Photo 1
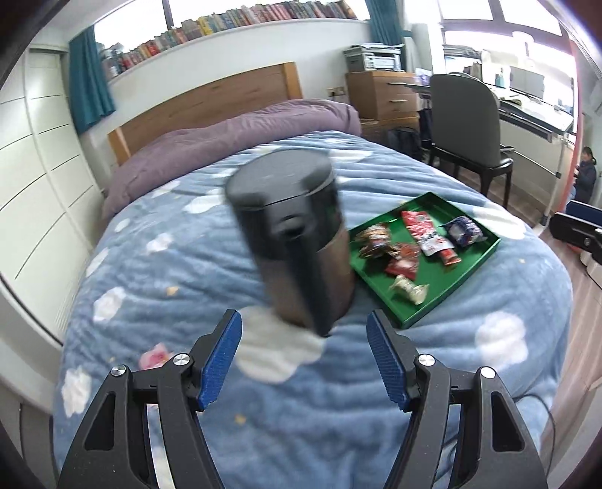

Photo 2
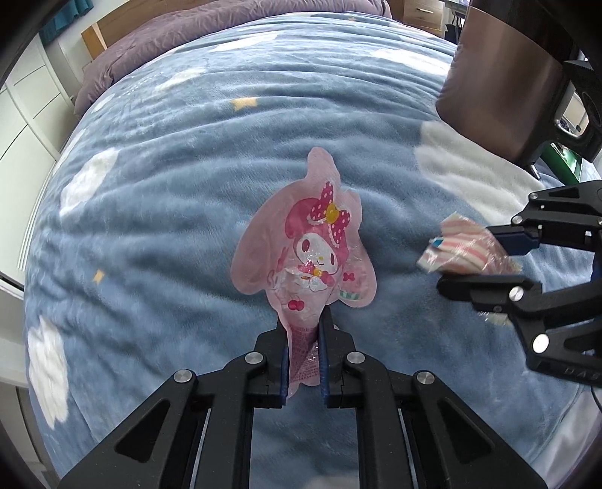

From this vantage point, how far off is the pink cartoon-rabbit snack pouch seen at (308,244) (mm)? about 96 millimetres
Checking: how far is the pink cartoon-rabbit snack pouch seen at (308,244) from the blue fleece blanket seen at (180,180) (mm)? about 141 millimetres
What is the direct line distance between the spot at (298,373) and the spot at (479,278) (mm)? about 103 millimetres
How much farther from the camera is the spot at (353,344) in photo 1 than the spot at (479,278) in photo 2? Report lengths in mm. 218 millimetres
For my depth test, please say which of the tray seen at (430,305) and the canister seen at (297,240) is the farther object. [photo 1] the tray
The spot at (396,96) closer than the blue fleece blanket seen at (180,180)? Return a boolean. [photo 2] false
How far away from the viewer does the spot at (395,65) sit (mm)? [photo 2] about 244 millimetres
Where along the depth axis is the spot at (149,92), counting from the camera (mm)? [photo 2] about 300 millimetres
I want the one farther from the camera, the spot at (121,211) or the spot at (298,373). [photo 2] the spot at (121,211)
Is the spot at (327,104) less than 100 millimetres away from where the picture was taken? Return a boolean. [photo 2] false
